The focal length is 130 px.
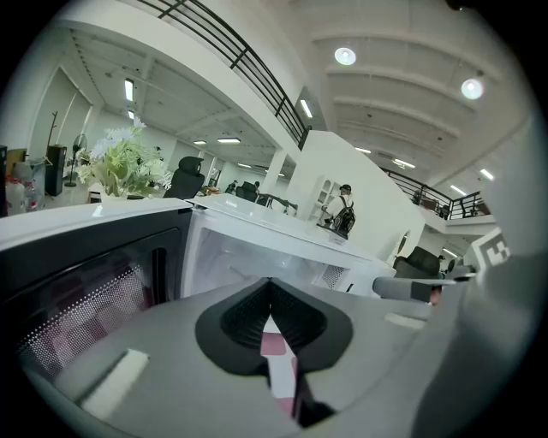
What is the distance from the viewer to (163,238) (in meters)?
0.106

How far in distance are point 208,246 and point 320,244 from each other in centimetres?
30.6

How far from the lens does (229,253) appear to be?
0.447m

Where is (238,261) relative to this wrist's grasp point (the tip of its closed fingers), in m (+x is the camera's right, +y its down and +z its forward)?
(-0.118, 0.099, 0.314)

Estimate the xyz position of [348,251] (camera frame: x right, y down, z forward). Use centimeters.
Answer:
(14.3, 6.3, 21.4)

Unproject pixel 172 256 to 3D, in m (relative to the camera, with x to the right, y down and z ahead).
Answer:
(-0.117, 0.047, 0.130)

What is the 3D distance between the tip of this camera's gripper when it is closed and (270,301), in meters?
0.023

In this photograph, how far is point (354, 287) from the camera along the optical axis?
23.4 centimetres

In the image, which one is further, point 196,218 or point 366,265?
point 366,265

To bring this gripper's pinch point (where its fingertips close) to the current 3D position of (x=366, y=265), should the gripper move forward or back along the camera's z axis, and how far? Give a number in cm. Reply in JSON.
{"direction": "forward", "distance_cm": 11.5}

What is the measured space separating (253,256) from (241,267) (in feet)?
0.297

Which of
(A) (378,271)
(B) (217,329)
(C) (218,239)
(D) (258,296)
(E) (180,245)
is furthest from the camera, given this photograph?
(C) (218,239)

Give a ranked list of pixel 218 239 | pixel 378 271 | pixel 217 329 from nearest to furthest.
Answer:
pixel 217 329 → pixel 378 271 → pixel 218 239

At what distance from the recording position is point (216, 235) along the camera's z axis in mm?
388

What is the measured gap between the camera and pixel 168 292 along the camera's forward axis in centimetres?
13.3

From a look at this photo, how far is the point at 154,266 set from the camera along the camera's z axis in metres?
0.112

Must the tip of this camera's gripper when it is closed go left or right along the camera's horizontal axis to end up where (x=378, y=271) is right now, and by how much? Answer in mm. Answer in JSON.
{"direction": "right", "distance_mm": 228}

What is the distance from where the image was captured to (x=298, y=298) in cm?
7.3

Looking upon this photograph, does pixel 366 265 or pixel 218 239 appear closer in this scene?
pixel 366 265

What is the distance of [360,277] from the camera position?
0.753ft

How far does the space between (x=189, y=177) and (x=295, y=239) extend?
4.182 ft

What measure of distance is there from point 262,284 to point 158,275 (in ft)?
0.431

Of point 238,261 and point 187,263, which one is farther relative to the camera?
point 238,261

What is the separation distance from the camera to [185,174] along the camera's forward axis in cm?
109.8

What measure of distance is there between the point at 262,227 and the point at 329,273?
0.209m

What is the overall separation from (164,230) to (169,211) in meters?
0.020

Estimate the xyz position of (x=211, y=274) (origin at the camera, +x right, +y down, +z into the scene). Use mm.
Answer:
(-162, 156, 317)
